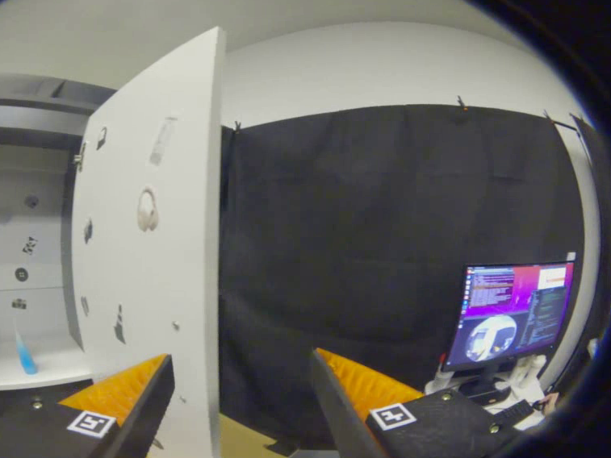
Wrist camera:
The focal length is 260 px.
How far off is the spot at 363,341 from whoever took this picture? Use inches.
32.5 in
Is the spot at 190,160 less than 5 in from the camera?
No
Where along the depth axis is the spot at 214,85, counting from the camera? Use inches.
8.1 in
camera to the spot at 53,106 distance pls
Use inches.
10.9 in
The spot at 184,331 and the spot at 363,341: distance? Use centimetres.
77.9 cm
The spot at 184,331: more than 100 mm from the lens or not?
Yes
